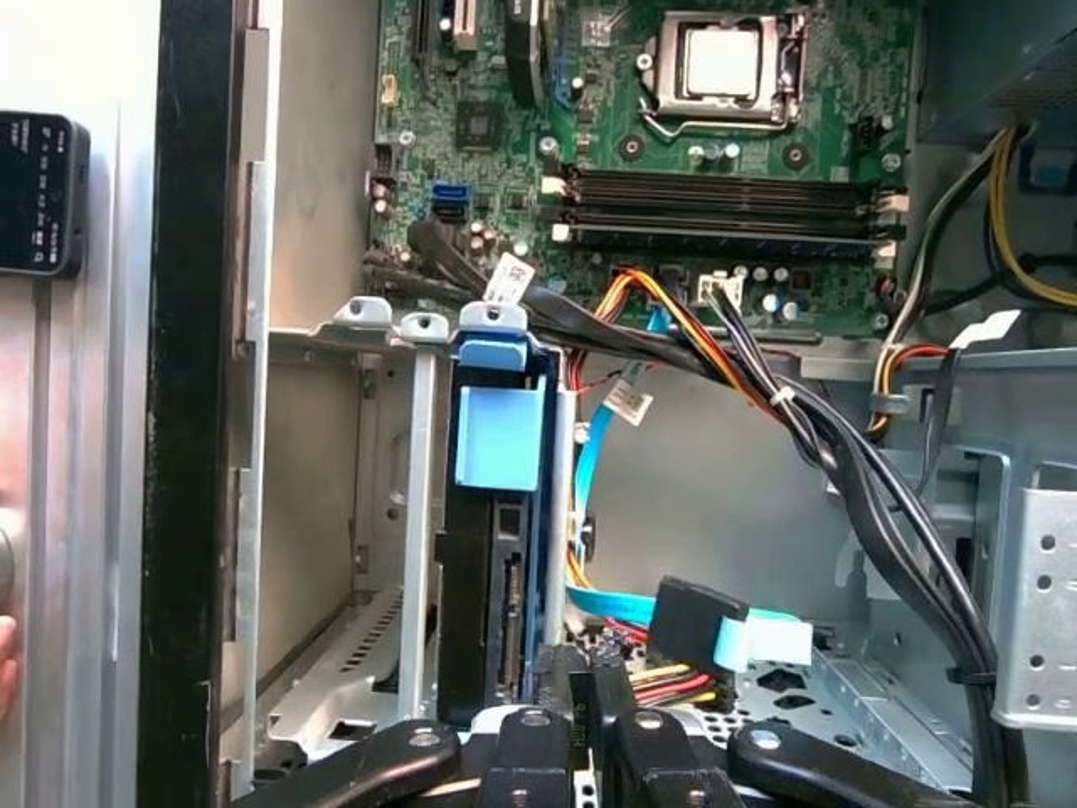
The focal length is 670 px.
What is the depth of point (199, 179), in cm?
15.7
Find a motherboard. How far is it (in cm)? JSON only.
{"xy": [704, 143], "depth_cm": 30.5}
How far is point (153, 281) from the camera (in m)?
0.158
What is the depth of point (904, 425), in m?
0.281
